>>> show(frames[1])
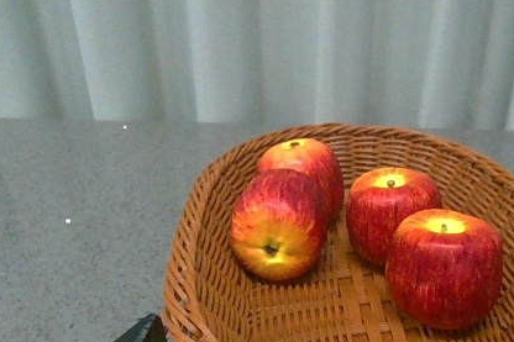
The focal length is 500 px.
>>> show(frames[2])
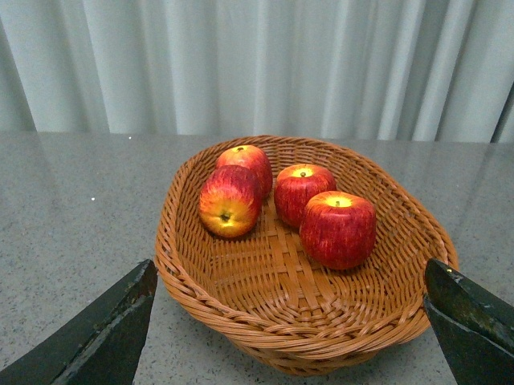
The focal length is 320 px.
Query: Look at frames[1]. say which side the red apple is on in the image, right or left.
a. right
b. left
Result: a. right
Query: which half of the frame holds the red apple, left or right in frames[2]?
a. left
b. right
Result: b. right
